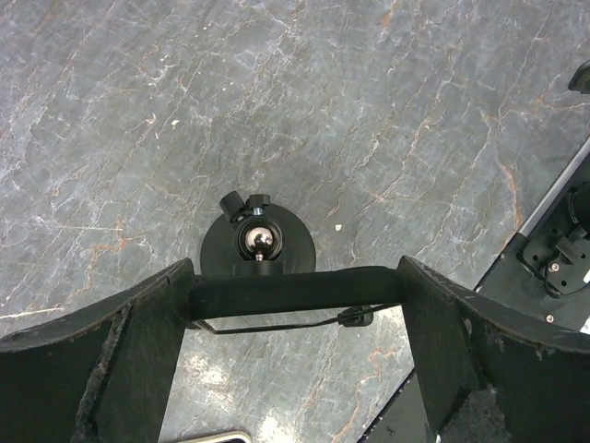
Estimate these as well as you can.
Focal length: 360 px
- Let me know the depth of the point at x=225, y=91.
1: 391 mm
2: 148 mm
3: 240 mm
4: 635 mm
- 1
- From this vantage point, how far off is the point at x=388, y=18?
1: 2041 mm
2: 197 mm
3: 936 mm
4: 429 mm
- 4
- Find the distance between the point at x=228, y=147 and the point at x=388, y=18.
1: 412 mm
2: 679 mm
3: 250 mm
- 3
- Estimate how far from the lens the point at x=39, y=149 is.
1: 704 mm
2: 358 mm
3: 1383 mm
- 2
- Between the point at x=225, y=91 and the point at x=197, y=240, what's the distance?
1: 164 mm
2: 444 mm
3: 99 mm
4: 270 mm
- 1
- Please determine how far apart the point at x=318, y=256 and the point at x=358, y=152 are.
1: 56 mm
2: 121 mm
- 2
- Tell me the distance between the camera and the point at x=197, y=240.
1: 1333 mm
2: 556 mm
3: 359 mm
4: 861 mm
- 3
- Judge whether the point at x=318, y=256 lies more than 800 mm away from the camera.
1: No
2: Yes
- 1
